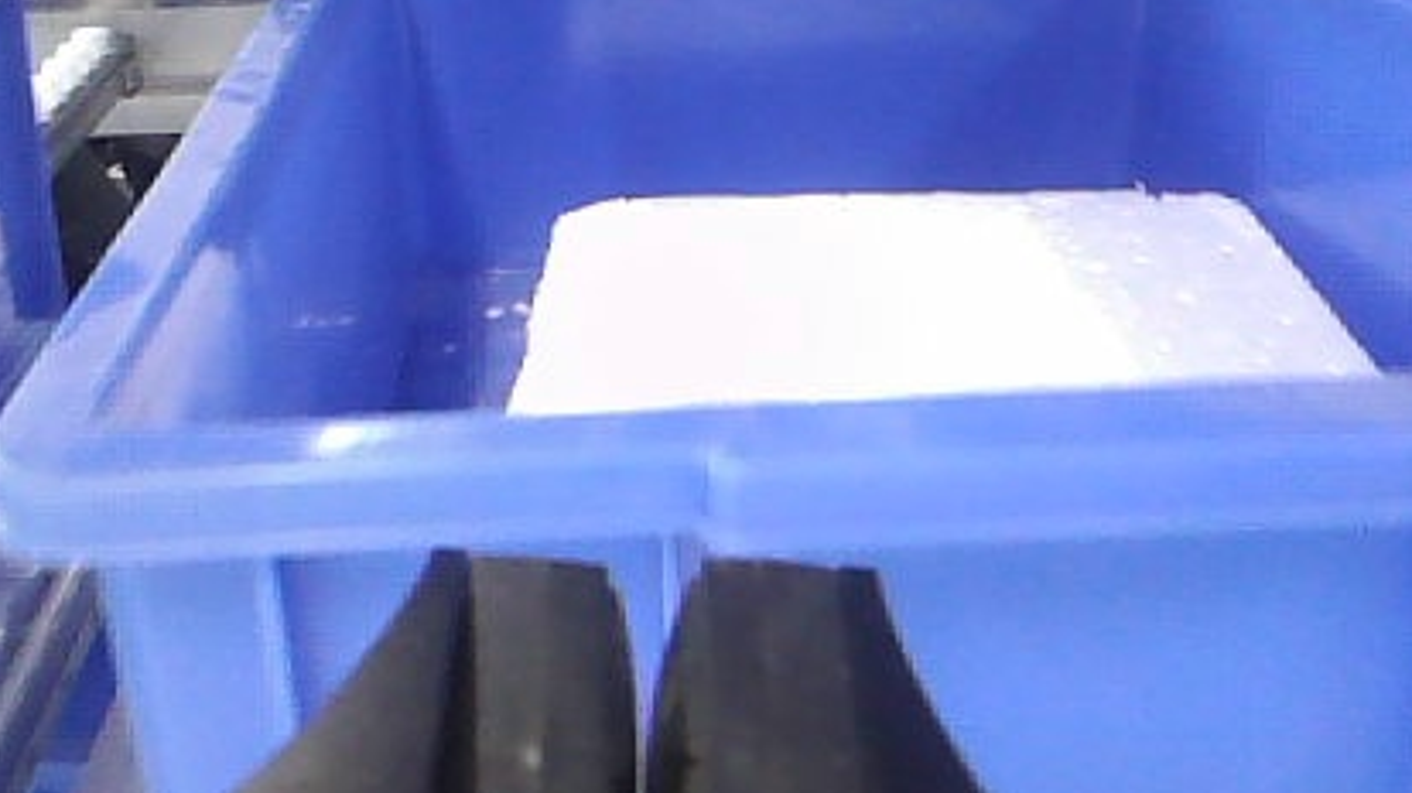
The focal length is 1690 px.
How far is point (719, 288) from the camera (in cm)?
53.5
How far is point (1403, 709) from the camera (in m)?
0.295
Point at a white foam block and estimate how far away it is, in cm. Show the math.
Location: (945, 292)
Edge pixels: (530, 310), (1301, 272)
Size in pixels = √((1301 - 530)² + (310 - 272)²) = 772 px
Actual size ≈ 23.7 cm
Distance from the camera = focal length × actual size / size in pixels = 1690 × 23.7 / 772 = 51.9 cm
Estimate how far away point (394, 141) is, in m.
0.651
